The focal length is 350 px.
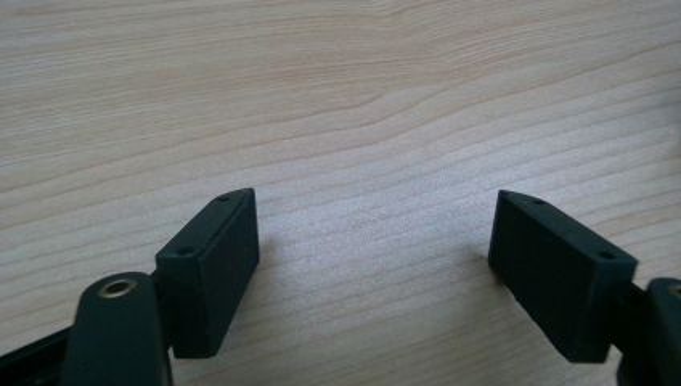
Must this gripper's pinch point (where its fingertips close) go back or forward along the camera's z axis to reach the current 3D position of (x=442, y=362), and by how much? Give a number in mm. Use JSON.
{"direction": "back", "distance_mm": 20}

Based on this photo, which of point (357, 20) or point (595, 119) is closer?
point (595, 119)

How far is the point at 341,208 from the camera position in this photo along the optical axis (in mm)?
115

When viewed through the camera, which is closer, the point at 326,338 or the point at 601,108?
the point at 326,338

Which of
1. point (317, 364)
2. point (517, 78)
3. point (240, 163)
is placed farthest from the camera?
point (517, 78)

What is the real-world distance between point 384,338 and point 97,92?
144mm

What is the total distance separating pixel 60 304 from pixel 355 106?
0.115m

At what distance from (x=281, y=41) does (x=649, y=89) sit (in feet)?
0.508

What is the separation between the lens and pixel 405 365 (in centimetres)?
9.3

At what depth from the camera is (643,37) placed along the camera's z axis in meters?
0.156

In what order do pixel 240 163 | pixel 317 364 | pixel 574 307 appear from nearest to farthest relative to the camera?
pixel 574 307, pixel 317 364, pixel 240 163

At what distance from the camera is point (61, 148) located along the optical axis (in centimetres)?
12.7

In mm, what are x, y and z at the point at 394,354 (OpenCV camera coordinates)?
(15, 44, 95)

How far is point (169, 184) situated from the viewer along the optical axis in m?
0.120

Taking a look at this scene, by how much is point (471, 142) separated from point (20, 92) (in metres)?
0.179

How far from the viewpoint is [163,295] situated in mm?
65

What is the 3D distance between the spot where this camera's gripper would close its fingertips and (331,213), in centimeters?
1.3

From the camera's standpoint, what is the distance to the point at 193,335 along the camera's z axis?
0.067m

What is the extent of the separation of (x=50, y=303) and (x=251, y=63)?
0.109 meters

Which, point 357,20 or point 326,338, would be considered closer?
point 326,338

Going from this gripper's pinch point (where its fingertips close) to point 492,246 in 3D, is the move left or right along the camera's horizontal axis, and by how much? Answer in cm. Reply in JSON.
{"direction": "right", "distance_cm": 3.5}

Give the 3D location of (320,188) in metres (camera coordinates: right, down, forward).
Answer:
(-0.007, -0.001, 0.119)

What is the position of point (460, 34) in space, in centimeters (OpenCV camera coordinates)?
(5.4, -7.2, 15.7)

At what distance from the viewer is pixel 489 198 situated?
0.384 ft

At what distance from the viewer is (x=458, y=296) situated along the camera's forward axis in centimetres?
10.2

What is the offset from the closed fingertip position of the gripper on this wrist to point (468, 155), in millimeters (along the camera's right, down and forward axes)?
(36, -21, 12)
